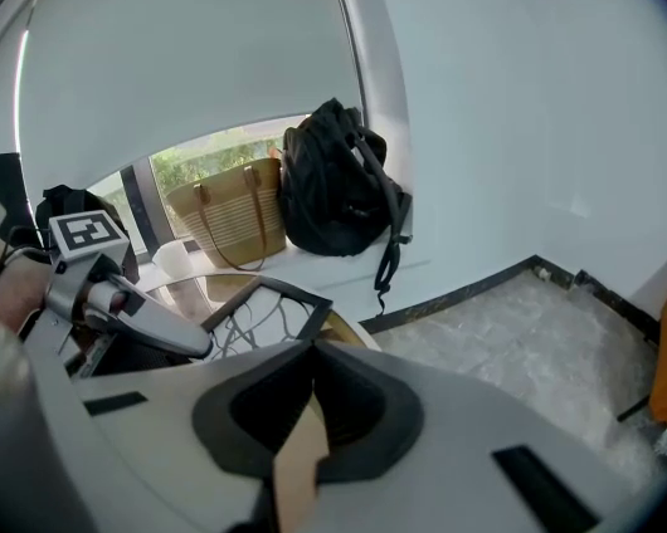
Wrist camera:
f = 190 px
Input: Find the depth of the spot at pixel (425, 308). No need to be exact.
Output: Approx. 0.73 m.
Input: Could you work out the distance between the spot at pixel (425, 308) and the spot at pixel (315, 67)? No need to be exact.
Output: Approx. 0.95 m.
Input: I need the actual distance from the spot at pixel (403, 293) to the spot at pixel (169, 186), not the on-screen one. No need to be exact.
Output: Approx. 0.99 m.
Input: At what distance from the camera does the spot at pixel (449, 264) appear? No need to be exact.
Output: Approx. 0.64 m.
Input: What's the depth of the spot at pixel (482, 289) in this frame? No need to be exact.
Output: Approx. 0.81 m.
